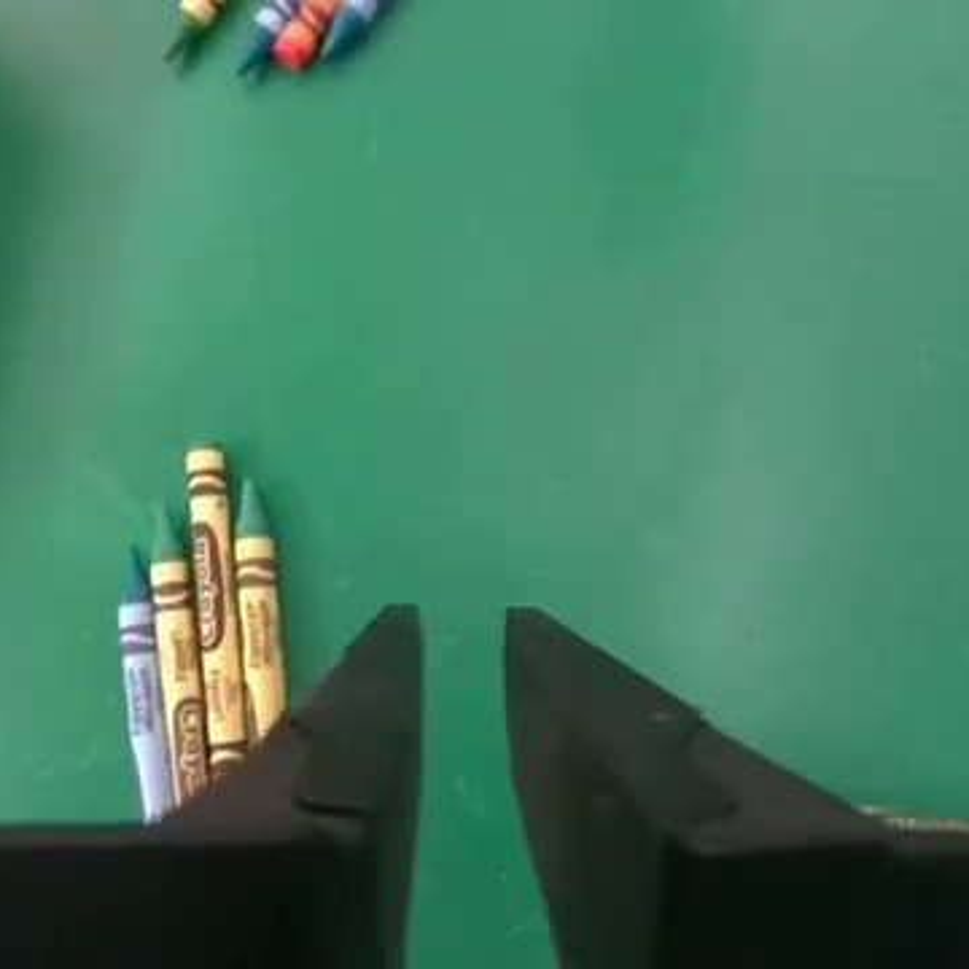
[request] To approach the yellow crayon near (205, 461) from its side facing away from the gripper, should you come in from the right or left, in the camera's view?
[reply] Left
[request] Suppose the planner flips the frame vertically. Which side, left or right, holds the yellow crayon near (205, 461)?
[reply] Left
[request] If you slide a card upward over the picture from the bottom, which of the light-blue crayon near (135, 601) or the red-orange crayon near (297, 44) disappears sooner?
[reply] The light-blue crayon
